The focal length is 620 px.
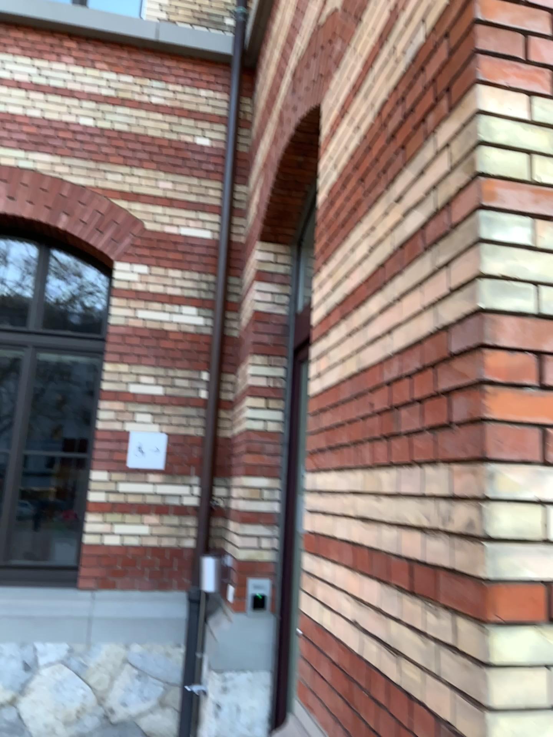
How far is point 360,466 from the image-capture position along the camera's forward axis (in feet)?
5.68

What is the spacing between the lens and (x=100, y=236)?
4.65 m

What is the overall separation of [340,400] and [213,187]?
11.1 feet

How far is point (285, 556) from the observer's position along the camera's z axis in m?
3.69

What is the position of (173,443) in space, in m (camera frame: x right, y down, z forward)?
(-0.74, 0.60, 4.44)

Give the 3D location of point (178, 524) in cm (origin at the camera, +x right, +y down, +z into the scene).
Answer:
(-68, 116, 435)

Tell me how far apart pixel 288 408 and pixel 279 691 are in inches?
64.1

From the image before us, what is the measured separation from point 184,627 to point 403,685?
9.90 ft

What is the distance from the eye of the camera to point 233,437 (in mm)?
3939

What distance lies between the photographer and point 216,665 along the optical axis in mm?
3891

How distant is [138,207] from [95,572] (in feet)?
8.83

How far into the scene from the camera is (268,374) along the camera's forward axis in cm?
392

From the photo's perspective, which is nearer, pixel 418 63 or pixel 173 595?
pixel 418 63

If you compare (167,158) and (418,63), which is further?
(167,158)

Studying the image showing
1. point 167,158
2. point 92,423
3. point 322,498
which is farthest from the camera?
point 167,158

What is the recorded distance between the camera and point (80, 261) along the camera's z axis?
15.6 ft

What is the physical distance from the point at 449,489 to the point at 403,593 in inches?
13.0

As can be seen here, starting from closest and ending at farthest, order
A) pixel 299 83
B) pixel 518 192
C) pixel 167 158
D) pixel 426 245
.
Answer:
pixel 518 192 < pixel 426 245 < pixel 299 83 < pixel 167 158

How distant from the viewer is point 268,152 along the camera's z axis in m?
3.76

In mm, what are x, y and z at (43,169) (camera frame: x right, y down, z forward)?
(-1746, -1435, 4629)

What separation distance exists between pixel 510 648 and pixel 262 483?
2719 millimetres

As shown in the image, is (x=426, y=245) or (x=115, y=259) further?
(x=115, y=259)

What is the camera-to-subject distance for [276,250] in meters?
4.11
